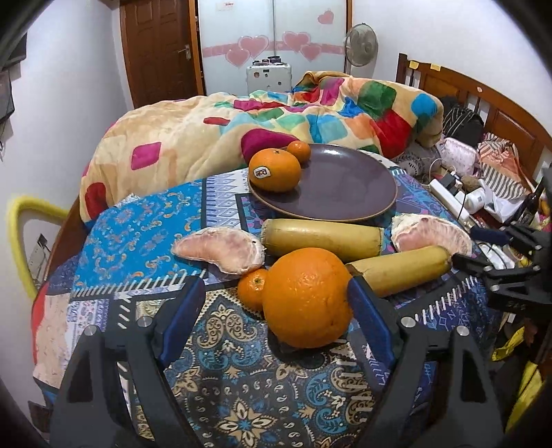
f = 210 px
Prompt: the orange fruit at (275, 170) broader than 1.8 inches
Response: Yep.

